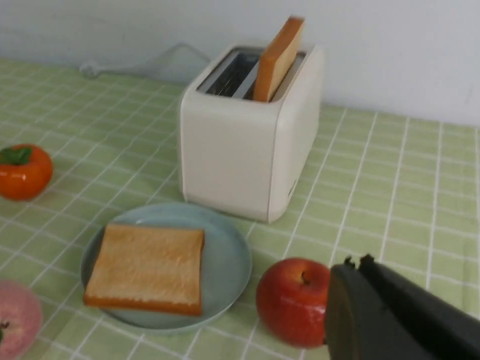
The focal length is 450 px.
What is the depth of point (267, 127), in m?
0.46
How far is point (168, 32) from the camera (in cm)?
88.8
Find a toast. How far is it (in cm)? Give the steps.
Location: (146, 271)
Edges: (94, 265), (200, 273)
Apparent span = √((200 − 94)² + (273 − 265)²) = 106 px
Physical span ≈ 11.0 cm
Depth = focal length × physical span / apparent span = 450 × 11.0 / 106 = 46.7 cm
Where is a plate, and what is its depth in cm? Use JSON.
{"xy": [226, 263], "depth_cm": 50.4}
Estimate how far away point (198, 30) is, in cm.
85.6
